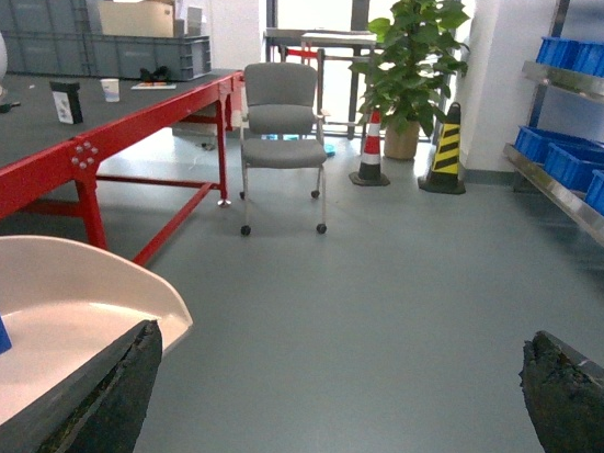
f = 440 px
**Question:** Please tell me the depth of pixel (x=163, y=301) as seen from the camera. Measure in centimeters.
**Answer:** about 31.5 centimeters

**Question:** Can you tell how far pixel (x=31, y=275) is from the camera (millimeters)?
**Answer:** about 326 millimeters

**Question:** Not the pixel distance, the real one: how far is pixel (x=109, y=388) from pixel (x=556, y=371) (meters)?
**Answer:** about 0.085 meters

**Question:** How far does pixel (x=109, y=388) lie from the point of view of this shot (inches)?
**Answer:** about 2.9 inches

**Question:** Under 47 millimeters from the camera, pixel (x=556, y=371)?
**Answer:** nope

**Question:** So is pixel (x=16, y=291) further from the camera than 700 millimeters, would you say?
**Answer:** nope

